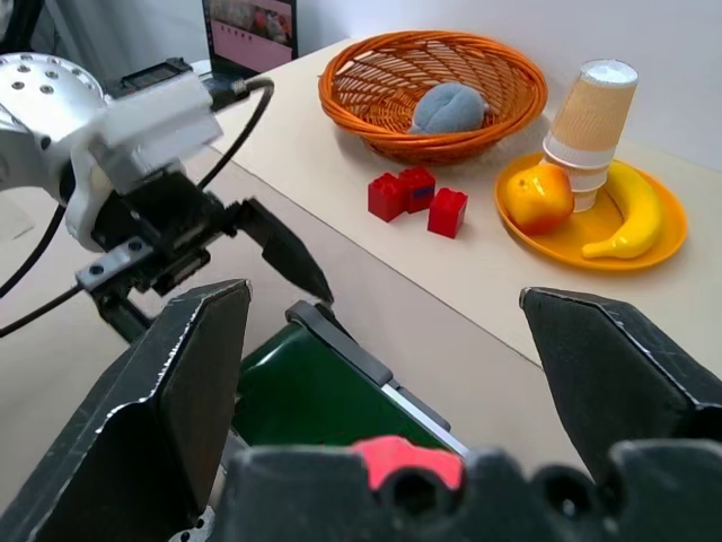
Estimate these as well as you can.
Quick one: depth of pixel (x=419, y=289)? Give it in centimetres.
42.1 centimetres
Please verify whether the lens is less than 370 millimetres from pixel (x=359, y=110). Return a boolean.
false
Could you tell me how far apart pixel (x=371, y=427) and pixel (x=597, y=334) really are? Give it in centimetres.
20.7 centimetres
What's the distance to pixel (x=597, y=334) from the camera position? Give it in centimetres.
7.5 centimetres
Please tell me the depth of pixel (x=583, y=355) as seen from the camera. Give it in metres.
0.079 metres
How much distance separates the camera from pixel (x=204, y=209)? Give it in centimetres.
23.6 centimetres
